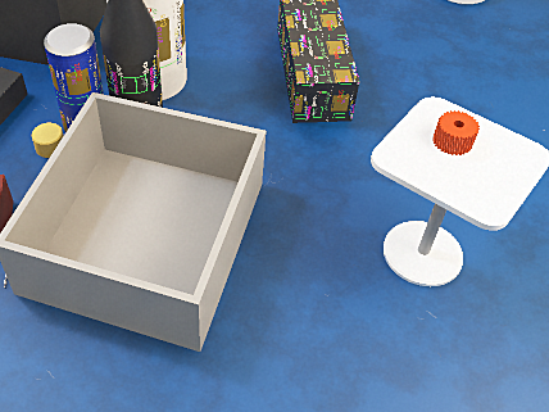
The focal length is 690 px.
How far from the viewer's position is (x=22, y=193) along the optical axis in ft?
2.389

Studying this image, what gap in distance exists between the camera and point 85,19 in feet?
2.873

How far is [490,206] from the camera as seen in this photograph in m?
0.568

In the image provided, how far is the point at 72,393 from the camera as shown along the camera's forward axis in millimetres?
593

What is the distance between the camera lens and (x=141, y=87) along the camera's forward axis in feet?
2.381

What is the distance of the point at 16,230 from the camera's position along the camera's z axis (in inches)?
23.85

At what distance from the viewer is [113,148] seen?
767mm

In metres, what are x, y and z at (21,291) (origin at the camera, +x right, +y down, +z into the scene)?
(-0.244, 0.083, 0.641)

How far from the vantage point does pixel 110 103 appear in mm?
711

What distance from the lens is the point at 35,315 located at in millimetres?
637

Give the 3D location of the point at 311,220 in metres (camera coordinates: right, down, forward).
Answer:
(0.037, 0.014, 0.733)

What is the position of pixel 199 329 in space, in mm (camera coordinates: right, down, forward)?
(-66, 106, 595)
